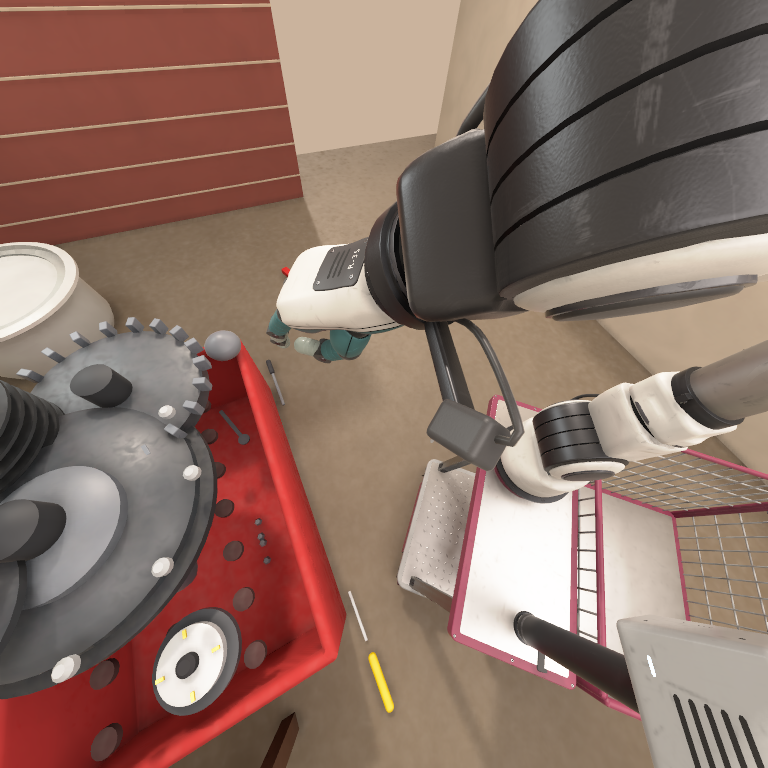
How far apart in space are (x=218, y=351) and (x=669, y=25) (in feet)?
4.183

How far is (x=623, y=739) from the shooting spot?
1.068 m

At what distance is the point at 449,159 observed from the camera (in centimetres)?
10.4

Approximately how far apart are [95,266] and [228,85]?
1515 mm

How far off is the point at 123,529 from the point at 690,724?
0.930 metres

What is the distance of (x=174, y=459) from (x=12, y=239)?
2645 mm

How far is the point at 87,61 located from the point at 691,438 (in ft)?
9.629

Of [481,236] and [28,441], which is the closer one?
[481,236]

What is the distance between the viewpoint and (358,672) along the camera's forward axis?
111.0 centimetres

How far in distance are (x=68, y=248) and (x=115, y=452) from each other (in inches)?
95.05

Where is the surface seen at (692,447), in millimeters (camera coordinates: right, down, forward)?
(1770, 364, 1652)

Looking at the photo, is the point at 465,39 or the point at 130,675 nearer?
the point at 130,675

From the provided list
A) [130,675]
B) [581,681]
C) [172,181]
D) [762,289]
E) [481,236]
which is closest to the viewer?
[481,236]

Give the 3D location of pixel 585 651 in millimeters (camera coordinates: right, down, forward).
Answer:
(254, 337, 363)

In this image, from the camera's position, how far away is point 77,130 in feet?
5.670

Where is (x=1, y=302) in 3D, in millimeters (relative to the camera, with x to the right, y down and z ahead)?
(-1889, -403, 1422)

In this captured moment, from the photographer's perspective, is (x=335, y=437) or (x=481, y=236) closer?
(x=481, y=236)

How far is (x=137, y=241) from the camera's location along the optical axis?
2183 mm

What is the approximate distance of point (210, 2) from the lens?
5.161 feet

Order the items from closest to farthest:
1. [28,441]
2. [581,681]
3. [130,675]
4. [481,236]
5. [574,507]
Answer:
[481,236], [581,681], [574,507], [28,441], [130,675]

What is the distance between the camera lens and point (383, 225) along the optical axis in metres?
0.130

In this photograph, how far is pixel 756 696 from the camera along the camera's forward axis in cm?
17.9

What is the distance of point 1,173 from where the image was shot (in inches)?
68.26
